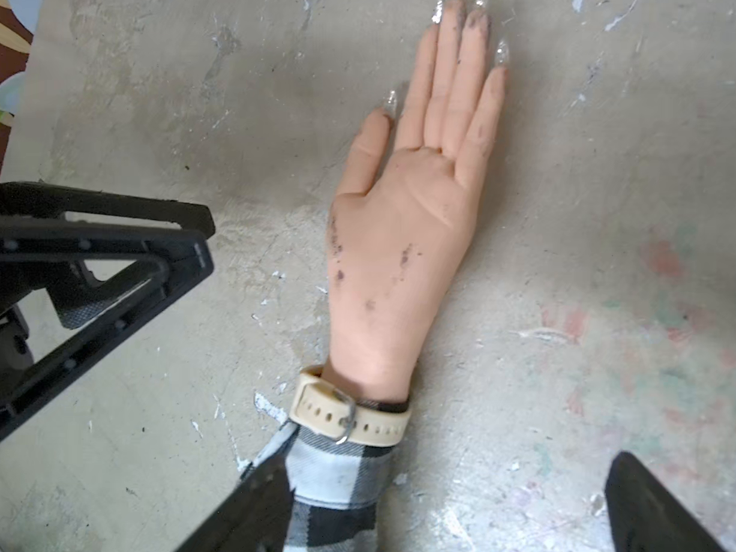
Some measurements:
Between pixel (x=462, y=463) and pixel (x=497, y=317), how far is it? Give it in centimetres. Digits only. 7.2
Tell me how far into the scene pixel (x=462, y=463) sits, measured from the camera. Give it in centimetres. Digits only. 20.9
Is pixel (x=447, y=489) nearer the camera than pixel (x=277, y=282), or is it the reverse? pixel (x=447, y=489)
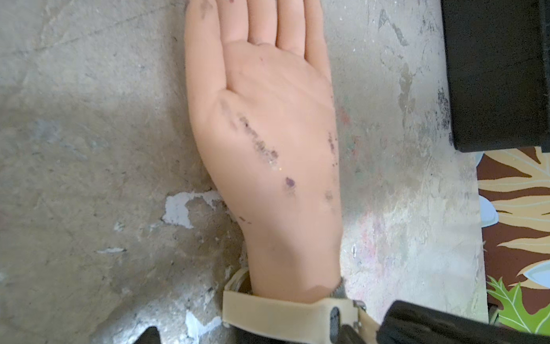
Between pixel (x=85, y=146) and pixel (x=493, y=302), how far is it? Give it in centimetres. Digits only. 76.8
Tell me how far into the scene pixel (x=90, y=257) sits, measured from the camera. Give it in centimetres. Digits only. 9.7
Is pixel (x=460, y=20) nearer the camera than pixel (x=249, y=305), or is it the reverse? pixel (x=249, y=305)
